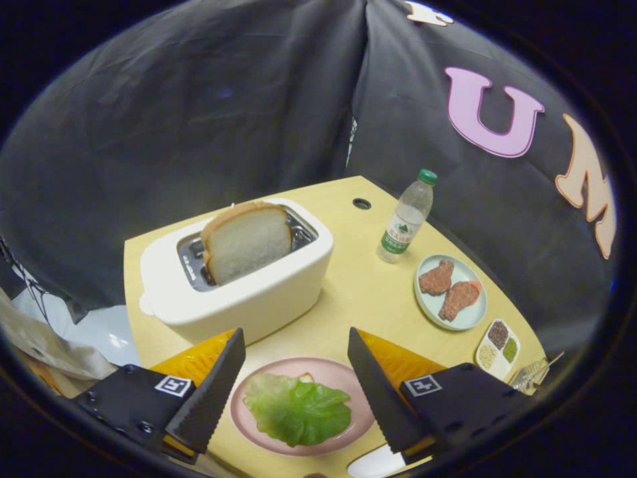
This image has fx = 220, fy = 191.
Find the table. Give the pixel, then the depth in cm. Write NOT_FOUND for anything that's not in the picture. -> (359, 292), 39 cm
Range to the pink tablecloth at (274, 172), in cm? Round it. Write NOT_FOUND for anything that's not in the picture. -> NOT_FOUND
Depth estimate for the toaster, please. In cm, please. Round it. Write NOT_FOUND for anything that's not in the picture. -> 18 cm
